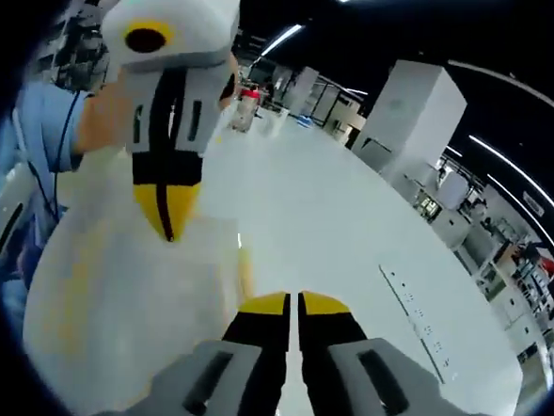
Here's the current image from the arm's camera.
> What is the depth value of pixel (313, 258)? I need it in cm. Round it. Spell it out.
Thirty-two centimetres.
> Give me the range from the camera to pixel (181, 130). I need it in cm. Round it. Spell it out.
Eleven centimetres.
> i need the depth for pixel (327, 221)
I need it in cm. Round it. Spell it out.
Forty-three centimetres.
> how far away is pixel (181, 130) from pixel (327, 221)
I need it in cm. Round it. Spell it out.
Thirty-seven centimetres.
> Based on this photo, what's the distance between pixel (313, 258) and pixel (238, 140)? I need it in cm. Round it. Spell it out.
Forty-nine centimetres.
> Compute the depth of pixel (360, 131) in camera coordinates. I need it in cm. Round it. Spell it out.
Three hundred nineteen centimetres.
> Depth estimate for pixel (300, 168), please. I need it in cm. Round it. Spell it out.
Sixty-four centimetres.
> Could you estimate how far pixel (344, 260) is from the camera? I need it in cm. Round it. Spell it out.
Thirty-four centimetres.
